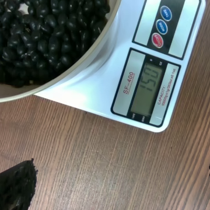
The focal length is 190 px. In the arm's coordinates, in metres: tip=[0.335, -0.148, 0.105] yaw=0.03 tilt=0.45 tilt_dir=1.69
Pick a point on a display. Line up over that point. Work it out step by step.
Display: pixel (146, 87)
Going straight down, the gripper lands at: (132, 135)
Gap right in the image: about 0.015 m
Gap up in the image: about 0.051 m
Image right, in the arm's axes = (cos(yaw), sin(yaw)) = (cos(0.03), sin(0.03)) = (1.000, 0.030)
Image up, in the arm's axes = (-sin(yaw), cos(yaw)) = (-0.030, 1.000)
Move = gap right * image right + gap up * image up = 0.015 * (1.000, 0.030) + 0.051 * (-0.030, 1.000) = (0.013, 0.051) m
New position = tip + move = (0.335, -0.148) + (0.013, 0.051) = (0.348, -0.097) m
Distance to move = sqrt(0.013^2 + 0.051^2) = 0.053 m
Lined up to begin with (within 0.02 m)? 0.053 >= 0.02, so no
